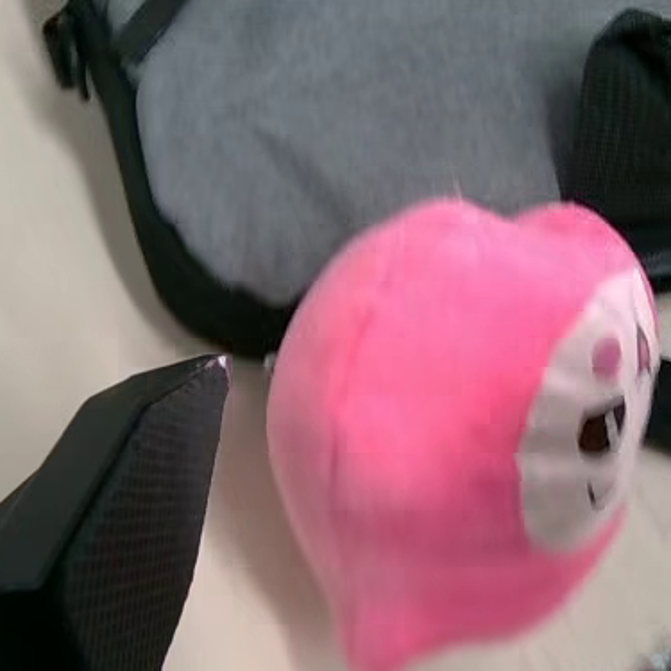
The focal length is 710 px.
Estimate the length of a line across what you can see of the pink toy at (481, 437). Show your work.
True size ≈ 7.8 cm
Edge pixels: (403, 213), (546, 620)
Apparent size = √((546 - 403)² + (620 - 213)²) = 431 px
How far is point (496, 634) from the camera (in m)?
0.126
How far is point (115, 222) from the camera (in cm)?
15.8
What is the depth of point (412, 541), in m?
0.109
